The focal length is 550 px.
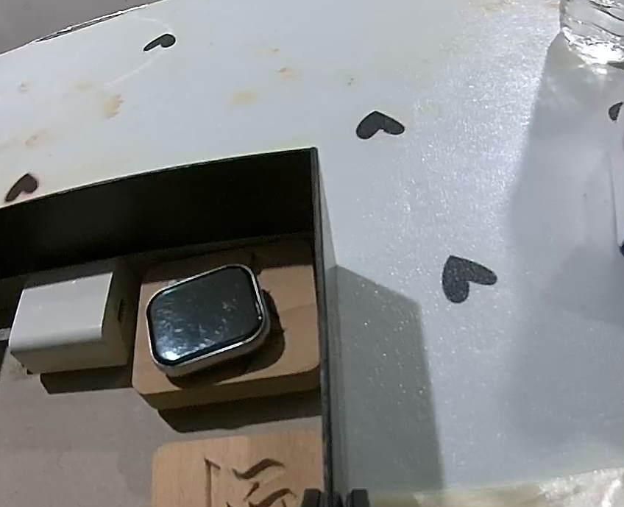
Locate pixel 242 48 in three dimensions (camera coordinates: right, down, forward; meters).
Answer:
(-0.052, -0.157, 0.393)

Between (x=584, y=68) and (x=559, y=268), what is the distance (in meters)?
0.188

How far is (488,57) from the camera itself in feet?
1.142

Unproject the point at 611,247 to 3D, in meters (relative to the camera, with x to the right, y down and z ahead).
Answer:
(0.142, -0.008, 0.236)

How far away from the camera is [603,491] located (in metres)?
0.159

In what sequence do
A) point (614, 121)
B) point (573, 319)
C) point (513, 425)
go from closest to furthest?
1. point (513, 425)
2. point (573, 319)
3. point (614, 121)

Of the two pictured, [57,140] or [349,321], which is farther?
[57,140]

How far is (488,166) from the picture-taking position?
279mm

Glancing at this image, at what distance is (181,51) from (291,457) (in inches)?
13.44

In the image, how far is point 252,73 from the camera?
0.366 metres

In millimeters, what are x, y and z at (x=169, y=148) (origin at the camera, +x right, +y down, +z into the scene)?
(-87, -67, 326)

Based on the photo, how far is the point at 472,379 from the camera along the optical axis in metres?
0.205

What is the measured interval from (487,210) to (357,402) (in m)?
0.118

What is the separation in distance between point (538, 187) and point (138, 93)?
0.277 meters

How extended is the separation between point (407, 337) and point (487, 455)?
0.059 meters

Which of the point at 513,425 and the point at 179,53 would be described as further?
the point at 179,53

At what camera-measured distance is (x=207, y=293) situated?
8.07 inches

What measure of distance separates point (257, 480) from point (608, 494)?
124 mm

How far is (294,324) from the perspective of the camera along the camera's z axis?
206mm

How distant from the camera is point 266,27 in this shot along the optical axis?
40.8 centimetres

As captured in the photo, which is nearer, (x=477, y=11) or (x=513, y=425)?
(x=513, y=425)

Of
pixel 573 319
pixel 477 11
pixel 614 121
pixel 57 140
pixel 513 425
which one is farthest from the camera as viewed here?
pixel 477 11

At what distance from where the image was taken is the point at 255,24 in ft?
1.363
